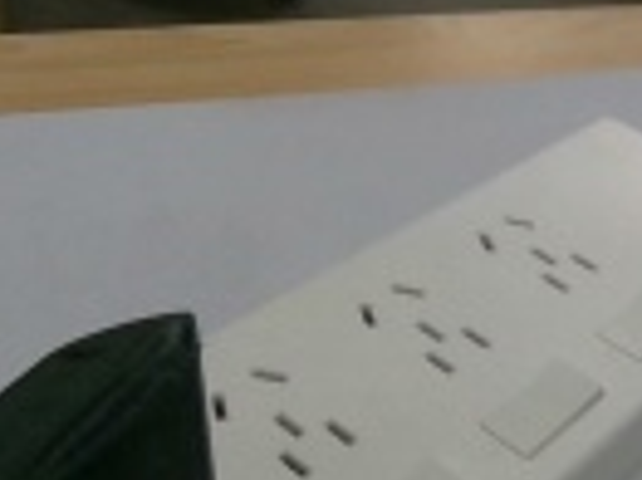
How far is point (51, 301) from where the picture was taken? 30.3cm
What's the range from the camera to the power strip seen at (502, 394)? 24.0cm
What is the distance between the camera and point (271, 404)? 23.9cm
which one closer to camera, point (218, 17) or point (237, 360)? point (237, 360)
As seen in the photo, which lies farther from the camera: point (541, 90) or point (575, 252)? point (541, 90)
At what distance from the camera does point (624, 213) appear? 29.7cm
